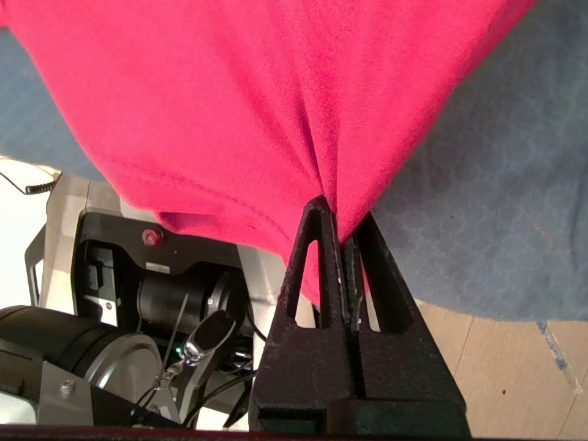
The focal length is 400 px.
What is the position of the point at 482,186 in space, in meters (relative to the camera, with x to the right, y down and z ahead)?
(0.067, -0.012, 0.139)

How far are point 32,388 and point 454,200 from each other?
0.349m

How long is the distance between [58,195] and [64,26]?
1.806 ft

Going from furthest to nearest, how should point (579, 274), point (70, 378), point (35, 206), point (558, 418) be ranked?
point (35, 206) → point (558, 418) → point (70, 378) → point (579, 274)

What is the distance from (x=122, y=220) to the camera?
59.5cm

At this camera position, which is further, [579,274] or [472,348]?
[472,348]

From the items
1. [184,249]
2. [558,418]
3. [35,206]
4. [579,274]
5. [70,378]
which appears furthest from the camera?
[35,206]

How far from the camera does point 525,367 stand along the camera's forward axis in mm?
758

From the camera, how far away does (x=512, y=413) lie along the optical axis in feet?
2.608

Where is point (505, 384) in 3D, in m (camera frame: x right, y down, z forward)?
(0.426, 0.332, 0.784)

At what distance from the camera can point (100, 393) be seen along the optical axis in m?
0.317

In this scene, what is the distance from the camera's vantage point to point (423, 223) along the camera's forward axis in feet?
0.508

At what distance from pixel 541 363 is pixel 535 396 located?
77 mm

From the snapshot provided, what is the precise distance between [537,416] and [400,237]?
2.806 feet

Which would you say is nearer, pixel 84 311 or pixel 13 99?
pixel 13 99

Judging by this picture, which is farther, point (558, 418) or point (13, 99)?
point (558, 418)

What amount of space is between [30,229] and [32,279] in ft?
1.108

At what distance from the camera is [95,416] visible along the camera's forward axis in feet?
0.970

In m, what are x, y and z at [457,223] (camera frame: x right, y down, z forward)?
(0.062, 0.001, 0.149)

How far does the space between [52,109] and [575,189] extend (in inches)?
8.87

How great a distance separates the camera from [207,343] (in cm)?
37.9

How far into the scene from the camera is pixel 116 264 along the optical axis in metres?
0.675

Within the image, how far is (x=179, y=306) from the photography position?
0.661m
